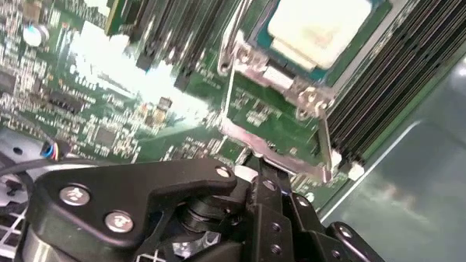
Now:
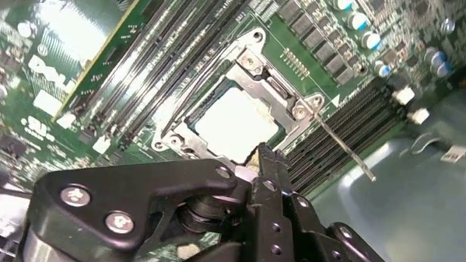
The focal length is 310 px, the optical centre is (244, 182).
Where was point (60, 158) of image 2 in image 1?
[117, 109]
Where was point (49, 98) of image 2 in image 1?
[95, 28]
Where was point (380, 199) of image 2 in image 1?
out of view
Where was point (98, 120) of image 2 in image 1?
[153, 44]
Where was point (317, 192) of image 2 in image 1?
[422, 96]
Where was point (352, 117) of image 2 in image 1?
out of view
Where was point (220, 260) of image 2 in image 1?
on the gripper
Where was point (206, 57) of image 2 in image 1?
out of view
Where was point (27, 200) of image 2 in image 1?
hidden
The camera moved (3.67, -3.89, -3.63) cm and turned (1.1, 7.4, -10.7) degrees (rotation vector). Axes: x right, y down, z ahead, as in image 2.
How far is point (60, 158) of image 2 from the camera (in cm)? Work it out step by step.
In image 1: (117, 109)
Lens distortion: small
Corrected for the turn = (117, 109) rotated by (-1.1, -7.4, 10.7) degrees = (85, 84)
Disparity in y = 84 - 158 = -74 px
Pixels from centre = 84 - 182 = -98 px
Depth = (focal length * move down - pixels from centre * move ahead) / disparity = (310 * (-3.89) - (-98) * (-3.63)) / (-74) = (-1205.9 - 355.74) / (-74) = -1561.64 / (-74) = 21.1 cm
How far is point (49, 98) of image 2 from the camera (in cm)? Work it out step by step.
In image 1: (95, 28)
Lens distortion: small
Corrected for the turn = (95, 28) rotated by (-1.1, -7.4, 10.7) degrees = (78, -5)
Disparity in y = -5 - 98 = -103 px
Pixels from centre = -5 - 182 = -187 px
Depth = (focal length * move down - pixels from centre * move ahead) / disparity = (310 * (-3.89) - (-187) * (-3.63)) / (-103) = (-1205.9 - 678.81) / (-103) = -1884.71 / (-103) = 18.3 cm
